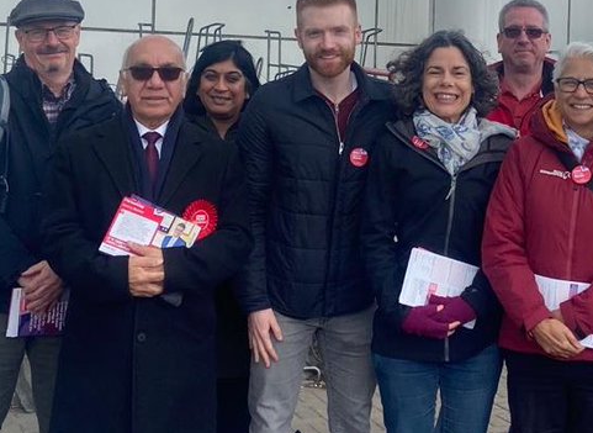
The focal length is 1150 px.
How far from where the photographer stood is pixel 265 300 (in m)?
3.98

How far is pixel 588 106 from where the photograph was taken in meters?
3.65

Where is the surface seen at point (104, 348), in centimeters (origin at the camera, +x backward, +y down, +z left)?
(-383, 43, 63)

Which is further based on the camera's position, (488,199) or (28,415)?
(28,415)

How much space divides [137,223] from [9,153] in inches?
27.3

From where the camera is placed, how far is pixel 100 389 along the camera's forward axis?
3.81m

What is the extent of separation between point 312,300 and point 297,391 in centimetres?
36

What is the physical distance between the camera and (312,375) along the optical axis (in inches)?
319

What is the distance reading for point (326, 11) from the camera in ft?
12.9

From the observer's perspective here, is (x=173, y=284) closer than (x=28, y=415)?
Yes

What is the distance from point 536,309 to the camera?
3558mm

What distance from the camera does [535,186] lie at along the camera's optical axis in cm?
366

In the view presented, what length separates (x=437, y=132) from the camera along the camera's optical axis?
381cm

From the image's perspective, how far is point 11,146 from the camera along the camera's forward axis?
4.17 m

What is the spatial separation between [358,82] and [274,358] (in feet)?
3.35

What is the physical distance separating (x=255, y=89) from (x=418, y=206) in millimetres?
1057

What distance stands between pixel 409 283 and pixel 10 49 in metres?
5.85

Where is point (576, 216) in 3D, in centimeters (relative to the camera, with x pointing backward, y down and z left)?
(-363, 0, -90)

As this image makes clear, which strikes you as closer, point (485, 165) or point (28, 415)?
point (485, 165)

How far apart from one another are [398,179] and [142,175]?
0.86 metres

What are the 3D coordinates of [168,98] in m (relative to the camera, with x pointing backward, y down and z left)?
(-3.88, -0.40, 0.43)
